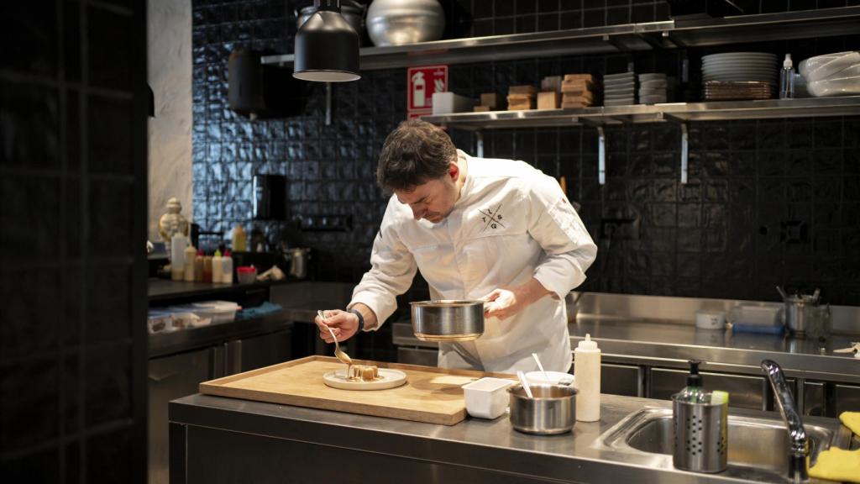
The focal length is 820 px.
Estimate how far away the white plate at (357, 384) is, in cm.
235.2
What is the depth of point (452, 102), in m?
4.324
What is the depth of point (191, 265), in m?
4.762
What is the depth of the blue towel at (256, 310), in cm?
458.2
